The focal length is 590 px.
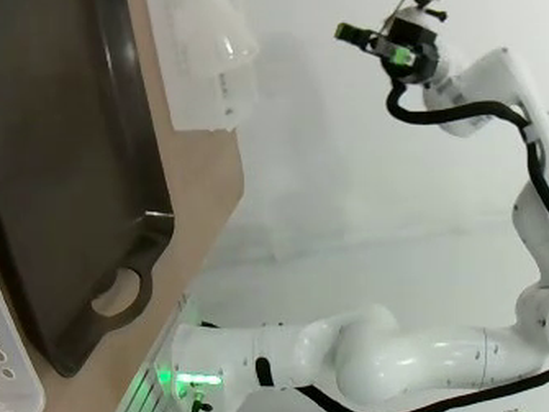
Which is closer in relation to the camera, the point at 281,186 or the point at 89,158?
the point at 89,158

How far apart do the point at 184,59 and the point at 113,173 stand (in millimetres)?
215

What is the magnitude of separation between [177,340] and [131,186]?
47.5 centimetres

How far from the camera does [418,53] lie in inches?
33.77

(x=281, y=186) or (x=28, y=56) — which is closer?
(x=28, y=56)

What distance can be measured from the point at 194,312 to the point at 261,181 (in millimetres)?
708

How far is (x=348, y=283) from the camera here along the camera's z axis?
1.837 meters

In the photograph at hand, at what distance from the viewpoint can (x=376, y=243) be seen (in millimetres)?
1775

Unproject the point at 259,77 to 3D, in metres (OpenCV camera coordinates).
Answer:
(-0.044, -0.361, 1.653)

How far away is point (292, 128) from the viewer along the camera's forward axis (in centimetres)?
168.7

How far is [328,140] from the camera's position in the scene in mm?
1683

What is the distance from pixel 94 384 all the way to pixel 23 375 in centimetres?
20.5

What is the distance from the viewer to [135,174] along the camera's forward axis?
626 mm

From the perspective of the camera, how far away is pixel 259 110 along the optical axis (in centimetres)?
168.9

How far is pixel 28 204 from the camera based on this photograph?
428mm

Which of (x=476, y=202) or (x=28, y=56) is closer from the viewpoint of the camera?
(x=28, y=56)

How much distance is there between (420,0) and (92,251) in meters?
0.620

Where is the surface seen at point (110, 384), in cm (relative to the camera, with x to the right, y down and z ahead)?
(-15.3, 16.2, 51.6)

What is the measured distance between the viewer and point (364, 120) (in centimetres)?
164.5

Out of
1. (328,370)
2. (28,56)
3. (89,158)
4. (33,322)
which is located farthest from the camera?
(328,370)

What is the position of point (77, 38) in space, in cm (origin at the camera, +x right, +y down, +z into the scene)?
(-18.5, -15.8, 52.5)

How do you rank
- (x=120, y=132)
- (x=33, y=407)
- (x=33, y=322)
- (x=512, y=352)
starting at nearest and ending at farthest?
(x=33, y=407), (x=33, y=322), (x=120, y=132), (x=512, y=352)

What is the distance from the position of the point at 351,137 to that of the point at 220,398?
908 millimetres
